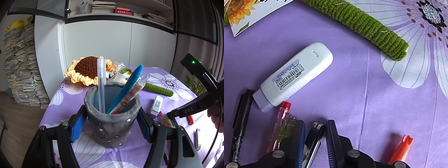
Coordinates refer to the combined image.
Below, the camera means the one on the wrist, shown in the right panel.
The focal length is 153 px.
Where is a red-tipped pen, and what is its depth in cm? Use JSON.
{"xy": [278, 126], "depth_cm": 12.4}
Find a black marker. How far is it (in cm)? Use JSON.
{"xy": [240, 126], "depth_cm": 12.6}
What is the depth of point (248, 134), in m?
0.130
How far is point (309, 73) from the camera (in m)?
0.123
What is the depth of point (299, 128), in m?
0.107
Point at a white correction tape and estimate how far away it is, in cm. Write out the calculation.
Location: (294, 76)
Edges: (257, 105), (327, 48)
Apparent size = sqrt((327 - 257)^2 + (105 - 48)^2) = 90 px
Physical size: about 7.9 cm
Depth = focal length * physical size / apparent size = 153 * 7.9 / 90 = 13.4 cm
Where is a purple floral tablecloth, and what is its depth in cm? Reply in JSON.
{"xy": [366, 94], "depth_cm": 13.0}
